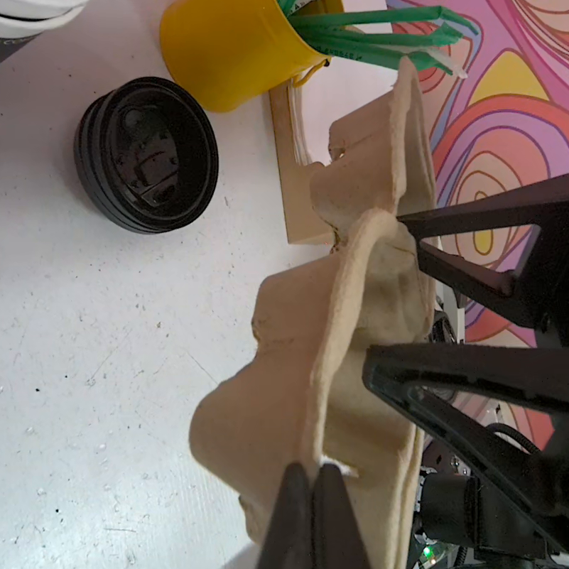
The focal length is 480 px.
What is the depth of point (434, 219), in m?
0.193
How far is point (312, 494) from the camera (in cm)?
8.5
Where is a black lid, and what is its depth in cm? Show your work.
Location: (145, 153)
Edges: (87, 192), (209, 124)
Size in the image = sqrt((209 - 87)^2 + (192 - 124)^2) = 140 px
Real size: about 9.3 cm
Distance = focal length * real size / size in the image = 480 * 9.3 / 140 = 31.9 cm
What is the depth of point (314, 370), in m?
0.108
